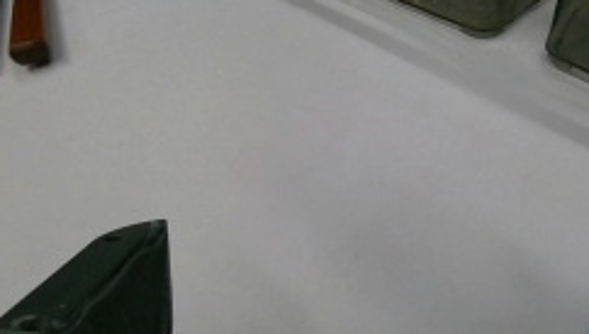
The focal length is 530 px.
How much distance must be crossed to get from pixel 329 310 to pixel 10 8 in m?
0.247

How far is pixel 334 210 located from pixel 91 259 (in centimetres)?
10.0

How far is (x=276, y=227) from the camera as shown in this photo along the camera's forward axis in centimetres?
16.6

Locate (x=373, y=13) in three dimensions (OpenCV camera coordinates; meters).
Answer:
(0.036, -0.069, 0.242)

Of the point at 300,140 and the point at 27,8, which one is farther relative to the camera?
the point at 27,8

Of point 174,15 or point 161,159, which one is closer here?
point 161,159

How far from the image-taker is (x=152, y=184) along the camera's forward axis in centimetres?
18.8

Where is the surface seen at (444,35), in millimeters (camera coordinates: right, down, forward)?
(63, -55, 223)

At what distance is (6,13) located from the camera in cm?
29.0

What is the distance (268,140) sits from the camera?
0.195 meters

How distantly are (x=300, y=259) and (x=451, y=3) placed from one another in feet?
0.433

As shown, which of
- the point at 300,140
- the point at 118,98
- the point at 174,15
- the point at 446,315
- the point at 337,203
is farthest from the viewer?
the point at 174,15

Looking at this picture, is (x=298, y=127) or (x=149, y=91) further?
(x=149, y=91)

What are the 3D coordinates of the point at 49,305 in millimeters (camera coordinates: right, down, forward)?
(-29, 17, 64)

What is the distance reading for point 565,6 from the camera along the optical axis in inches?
7.33

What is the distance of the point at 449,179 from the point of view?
17.0 cm

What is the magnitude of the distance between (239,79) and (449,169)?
0.313 ft

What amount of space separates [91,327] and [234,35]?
19.7cm

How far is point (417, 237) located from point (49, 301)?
0.370ft

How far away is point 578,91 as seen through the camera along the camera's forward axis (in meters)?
0.189

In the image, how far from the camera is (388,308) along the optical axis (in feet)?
0.464

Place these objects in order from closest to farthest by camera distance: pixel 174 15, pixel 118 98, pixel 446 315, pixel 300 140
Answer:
1. pixel 446 315
2. pixel 300 140
3. pixel 118 98
4. pixel 174 15

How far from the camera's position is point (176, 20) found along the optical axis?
0.261 metres
